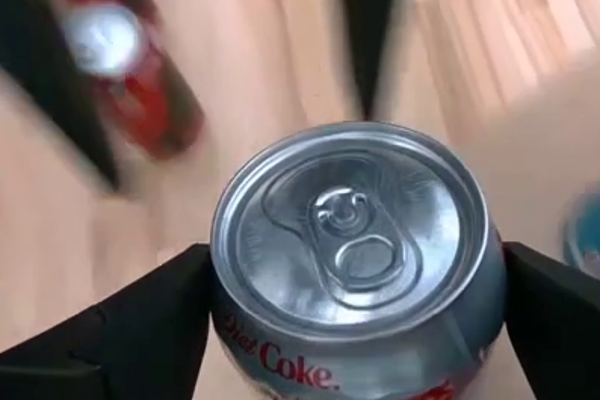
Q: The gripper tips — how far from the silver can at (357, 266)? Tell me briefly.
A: Looks like 2.1 cm.
